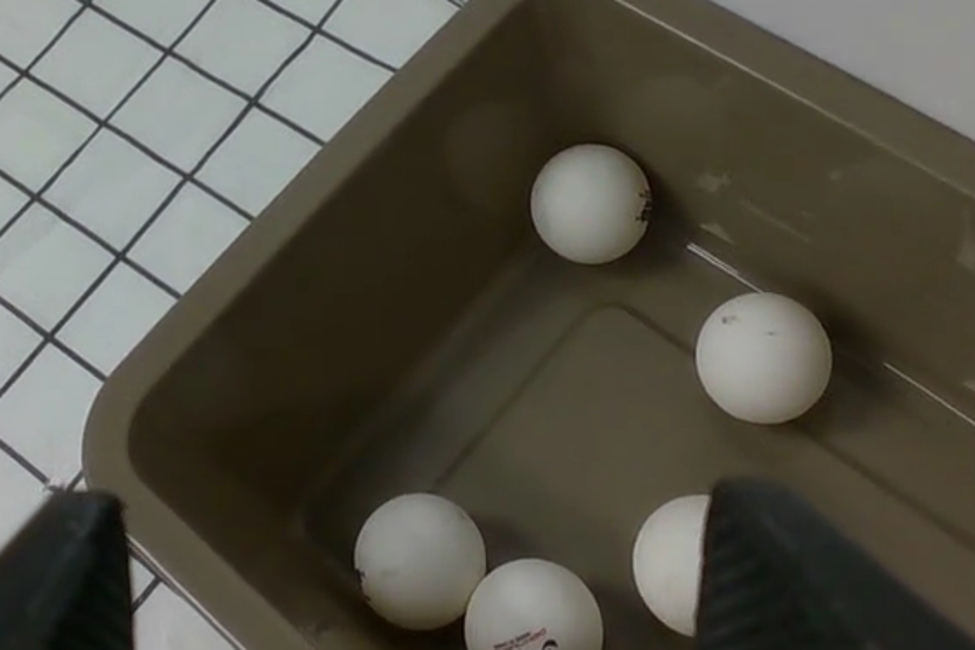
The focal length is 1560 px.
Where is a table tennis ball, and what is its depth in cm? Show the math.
Location: (588, 191)
Opposite edges: (531, 203), (650, 203)
Apparent size = 650 - 531 = 119 px
Physical size ~ 3.9 cm
Distance = focal length * physical size / apparent size = 1560 * 3.9 / 119 = 51.1 cm
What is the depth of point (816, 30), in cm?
44.6
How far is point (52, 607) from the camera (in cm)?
9.6
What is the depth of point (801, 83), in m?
0.450
